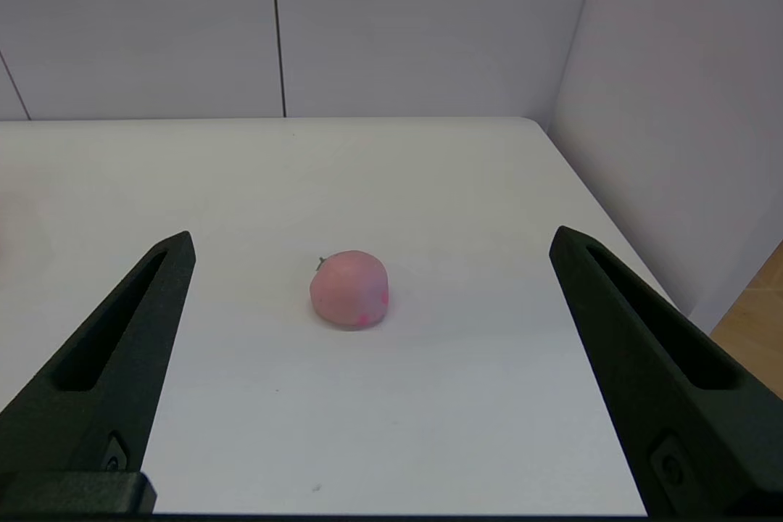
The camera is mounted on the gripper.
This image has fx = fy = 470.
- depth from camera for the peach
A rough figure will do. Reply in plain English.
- The peach is at a depth of 338 millimetres.
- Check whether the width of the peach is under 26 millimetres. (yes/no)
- No.
